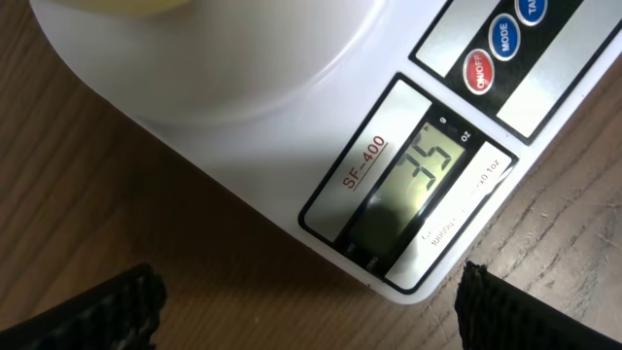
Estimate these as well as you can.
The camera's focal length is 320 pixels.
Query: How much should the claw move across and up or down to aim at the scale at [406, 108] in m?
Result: 0.035 right and 0.044 up
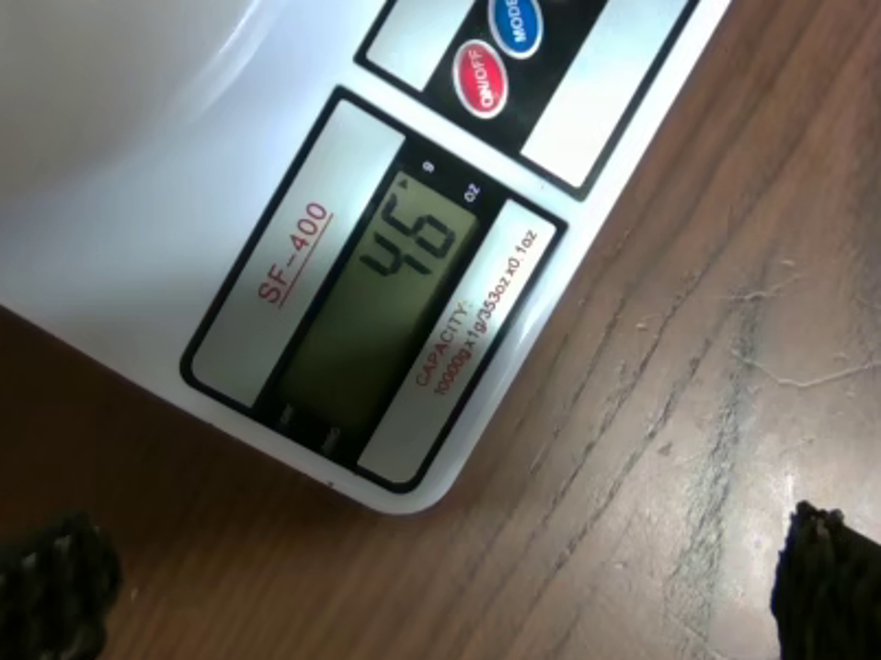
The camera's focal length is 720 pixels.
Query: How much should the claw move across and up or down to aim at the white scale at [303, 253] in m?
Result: 0.029 left and 0.019 up
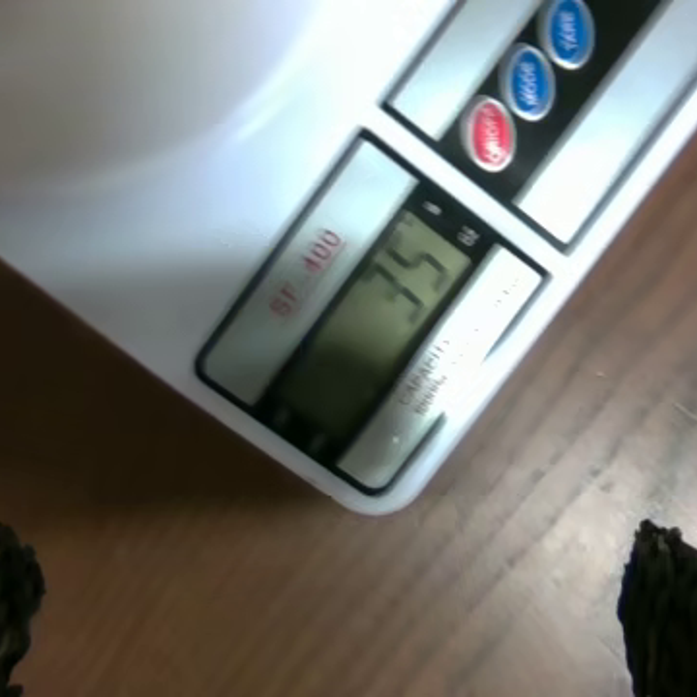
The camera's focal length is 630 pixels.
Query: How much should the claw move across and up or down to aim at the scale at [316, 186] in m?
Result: 0.003 left and 0.043 up
